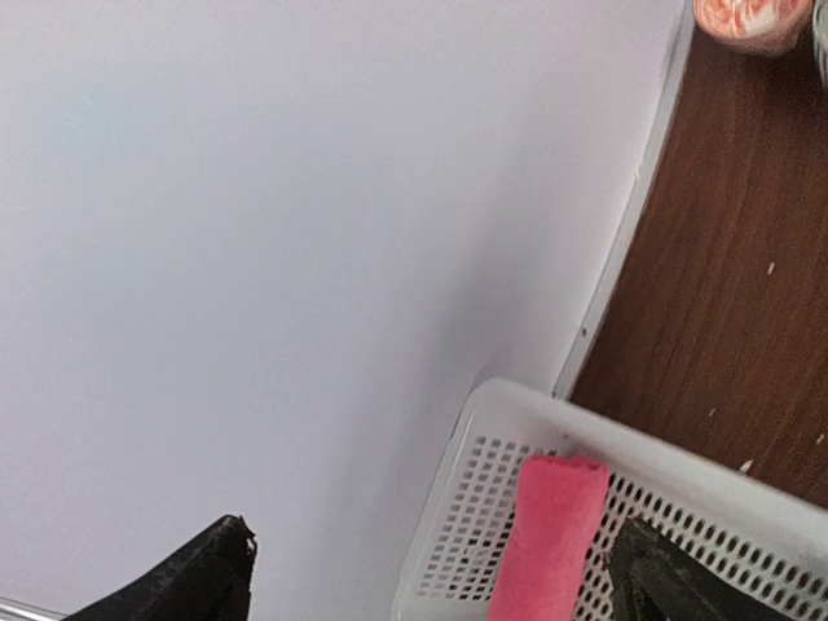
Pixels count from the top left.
Would a small pan to the right move the bright pink towel @ (562,492) closer to the edge of the picture?
no
If the centre marker had to be moved to sit on the white perforated basket @ (760,537), should the marker go right or left?
right
